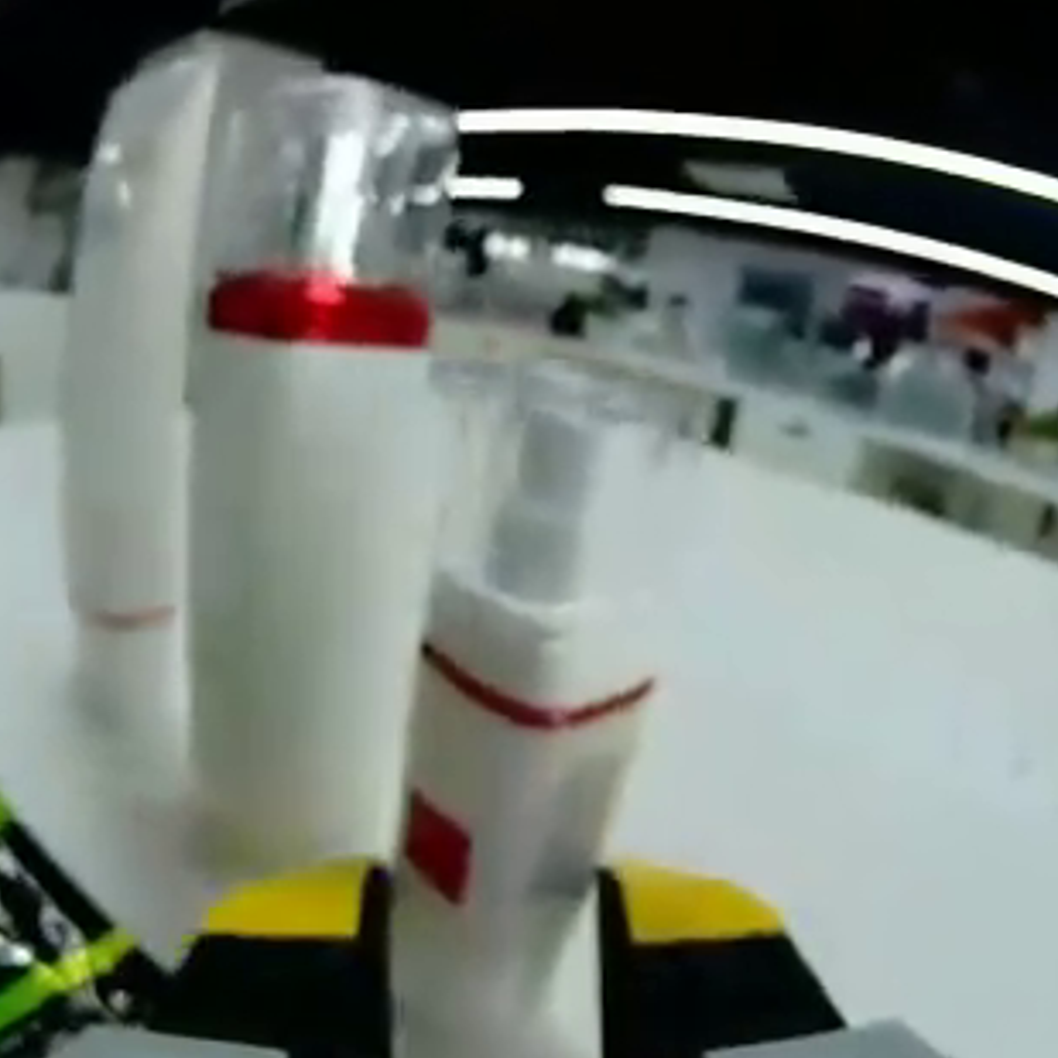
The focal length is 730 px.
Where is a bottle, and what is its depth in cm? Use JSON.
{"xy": [535, 662], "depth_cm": 9.2}
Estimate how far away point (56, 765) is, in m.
0.171
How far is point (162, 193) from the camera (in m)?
0.155
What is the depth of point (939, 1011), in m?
0.128
